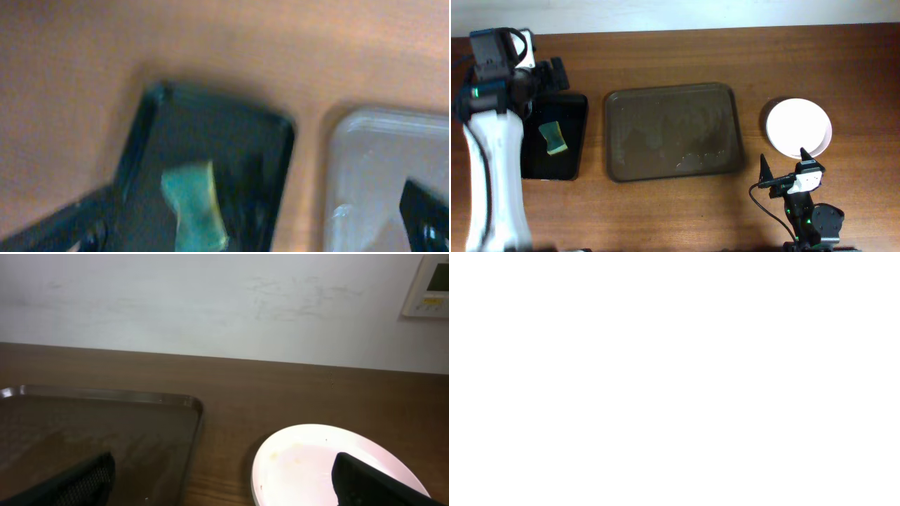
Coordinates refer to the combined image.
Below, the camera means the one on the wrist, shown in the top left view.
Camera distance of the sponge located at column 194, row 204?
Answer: 35.0cm
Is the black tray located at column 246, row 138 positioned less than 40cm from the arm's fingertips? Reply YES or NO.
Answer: YES
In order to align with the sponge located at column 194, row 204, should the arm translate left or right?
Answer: Left
